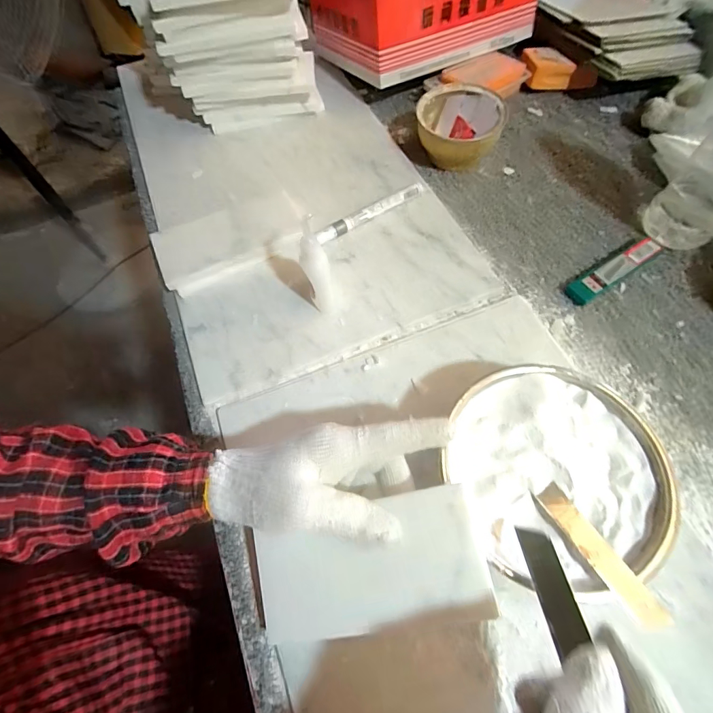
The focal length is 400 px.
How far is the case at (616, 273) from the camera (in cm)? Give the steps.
Edges: (569, 299), (653, 240)
Physical size across the view: about 10.3 cm
Size in the image = sqrt((653 - 569)^2 + (299 - 240)^2) = 103 px
Distance = focal length * physical size / size in the image = 400 * 10.3 / 103 = 40.0 cm
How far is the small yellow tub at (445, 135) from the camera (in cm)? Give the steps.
Edges: (416, 120), (506, 120)
Physical size across the view: about 10.7 cm
Size in the image = 506 - 416 = 90 px
Distance = focal length * physical size / size in the image = 400 * 10.7 / 90 = 47.6 cm
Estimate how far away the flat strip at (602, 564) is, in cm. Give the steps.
Edges: (541, 491), (663, 628)
Physical size across the view: about 11.4 cm
Size in the image = sqrt((663 - 541)^2 + (628 - 491)^2) = 183 px
Distance = focal length * physical size / size in the image = 400 * 11.4 / 183 = 24.9 cm
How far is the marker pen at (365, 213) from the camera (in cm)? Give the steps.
Edges: (316, 239), (423, 186)
Physical size across the view: about 13.0 cm
Size in the image = sqrt((423 - 316)^2 + (239 - 186)^2) = 119 px
Distance = focal length * physical size / size in the image = 400 * 13.0 / 119 = 43.7 cm
